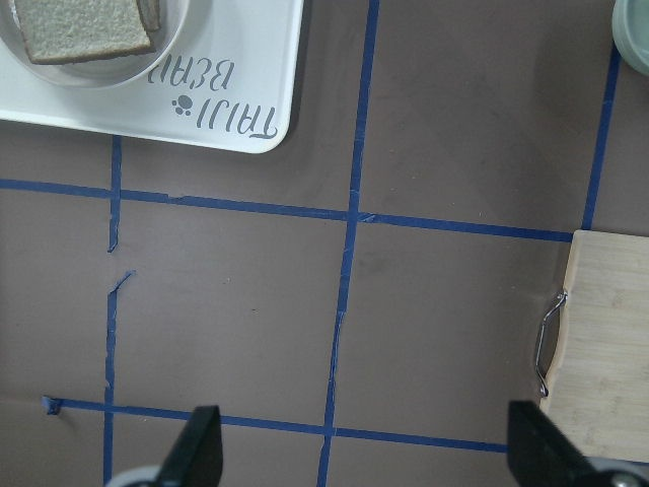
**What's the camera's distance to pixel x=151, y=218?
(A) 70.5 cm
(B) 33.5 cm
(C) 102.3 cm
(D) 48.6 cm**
(D)

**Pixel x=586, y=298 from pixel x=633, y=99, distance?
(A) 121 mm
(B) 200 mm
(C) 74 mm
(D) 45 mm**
(B)

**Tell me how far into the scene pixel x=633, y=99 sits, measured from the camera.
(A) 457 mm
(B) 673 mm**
(A)

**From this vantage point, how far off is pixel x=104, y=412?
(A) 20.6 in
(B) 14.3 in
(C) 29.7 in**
(A)

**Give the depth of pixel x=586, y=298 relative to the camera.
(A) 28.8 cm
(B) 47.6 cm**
(B)

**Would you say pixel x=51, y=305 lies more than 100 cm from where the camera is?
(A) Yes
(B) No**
(B)

